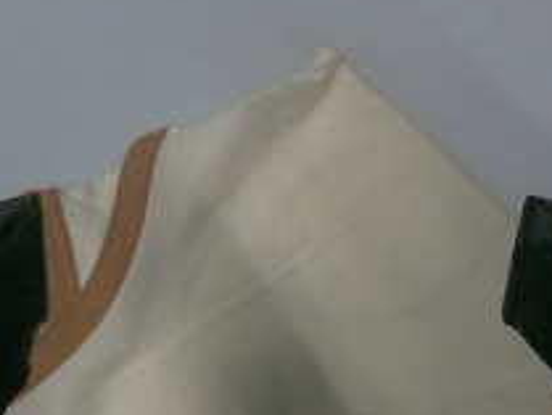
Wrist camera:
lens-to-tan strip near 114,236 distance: 18 cm.
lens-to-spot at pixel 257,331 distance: 16 cm.
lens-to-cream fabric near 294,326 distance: 16 cm.
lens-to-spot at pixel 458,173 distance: 18 cm.
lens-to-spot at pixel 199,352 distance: 16 cm.
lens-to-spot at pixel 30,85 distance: 21 cm.
